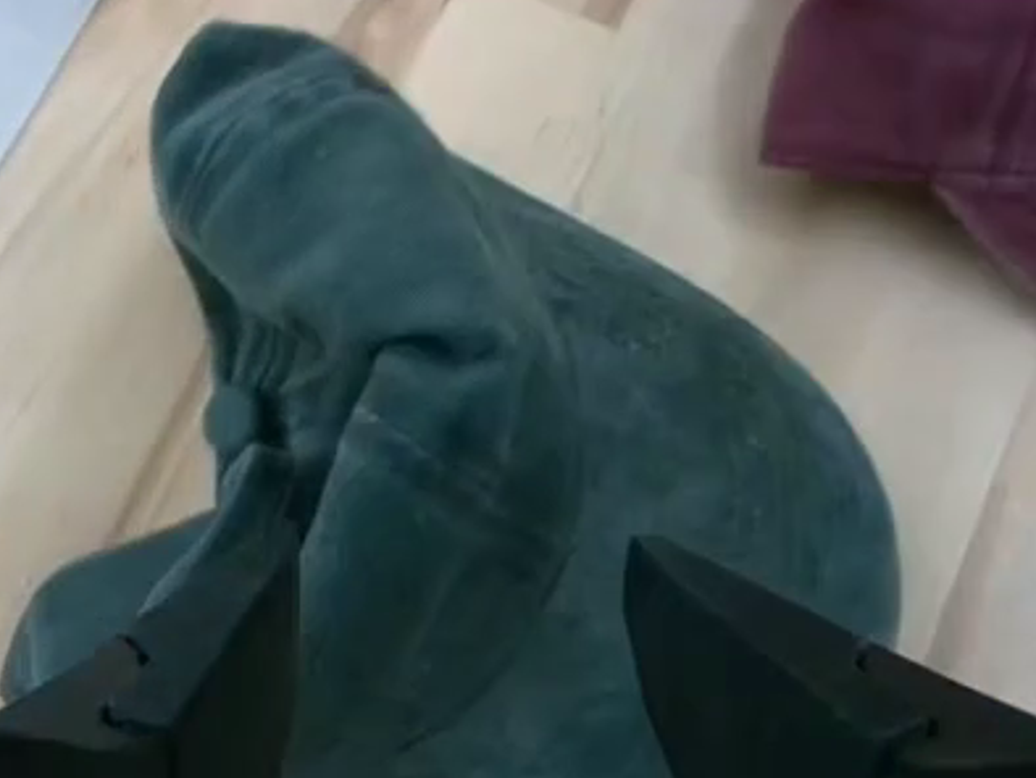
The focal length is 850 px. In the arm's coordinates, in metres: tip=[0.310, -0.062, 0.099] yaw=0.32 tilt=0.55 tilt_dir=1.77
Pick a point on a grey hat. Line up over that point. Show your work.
Grey hat: pixel (527, 408)
Where the gripper would land: (446, 574)
Error right in the image ≈ 0.012 m
Error up in the image ≈ 0.028 m
Image right, in the arm's axes = (cos(yaw), sin(yaw)) = (cos(0.32), sin(0.32)) = (0.949, 0.315)
Image up, in the arm's axes = (-sin(yaw), cos(yaw)) = (-0.315, 0.949)
Move = error right * image right + error up * image up = 0.012 * (0.949, 0.315) + 0.028 * (-0.315, 0.949) = (0.003, 0.030) m
Goal = tip + move = (0.310, -0.062) + (0.003, 0.030) = (0.313, -0.032) m
Distance to move = sqrt(0.003^2 + 0.030^2) = 0.030 m
Lined up already (within 0.02 m)? 0.030 >= 0.02, so no
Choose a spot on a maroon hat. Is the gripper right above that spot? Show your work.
Maroon hat: pixel (1005, 69)
Where the gripper would land: (446, 574)
Error right in the image ≈ 0.123 m
Error up in the image ≈ 0.107 m
Image right, in the arm's axes = (cos(yaw), sin(yaw)) = (cos(0.32), sin(0.32)) = (0.949, 0.315)
Image up, in the arm's axes = (-sin(yaw), cos(yaw)) = (-0.315, 0.949)
Move = error right * image right + error up * image up = 0.123 * (0.949, 0.315) + 0.107 * (-0.315, 0.949) = (0.083, 0.140) m
Goal = tip + move = (0.310, -0.062) + (0.083, 0.140) = (0.393, 0.078) m
Distance to move = sqrt(0.083^2 + 0.140^2) = 0.163 m
Lined up (within 0.02 m)? 0.163 >= 0.02, so no
